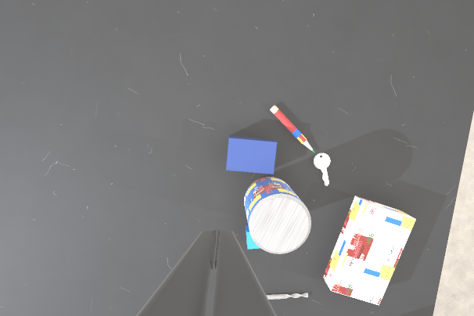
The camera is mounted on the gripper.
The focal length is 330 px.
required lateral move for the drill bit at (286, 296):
Right.
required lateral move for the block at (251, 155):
Right.
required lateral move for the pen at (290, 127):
Right.
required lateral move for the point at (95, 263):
Left.
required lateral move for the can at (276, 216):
Right.
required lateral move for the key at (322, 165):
Right.
